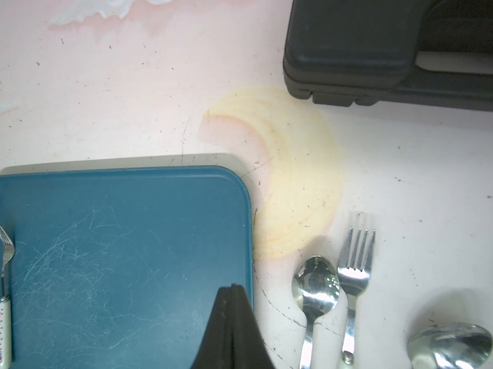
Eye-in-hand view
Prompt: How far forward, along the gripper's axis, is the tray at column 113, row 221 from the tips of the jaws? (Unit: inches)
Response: 5.0 in

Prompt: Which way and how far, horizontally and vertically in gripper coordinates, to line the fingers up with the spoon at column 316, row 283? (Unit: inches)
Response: right: 2.5 in, down: 1.9 in

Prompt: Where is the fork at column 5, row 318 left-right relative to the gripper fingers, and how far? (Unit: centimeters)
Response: left: 29.3 cm

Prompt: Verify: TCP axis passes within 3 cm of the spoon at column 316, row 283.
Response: no

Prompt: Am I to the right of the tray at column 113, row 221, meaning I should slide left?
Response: yes

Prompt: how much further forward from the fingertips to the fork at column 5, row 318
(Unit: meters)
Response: 0.103 m

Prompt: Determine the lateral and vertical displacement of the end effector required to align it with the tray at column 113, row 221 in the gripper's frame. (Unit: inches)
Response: left: 5.2 in, down: 2.3 in

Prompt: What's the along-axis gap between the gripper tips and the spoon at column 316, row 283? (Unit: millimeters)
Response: 45 mm

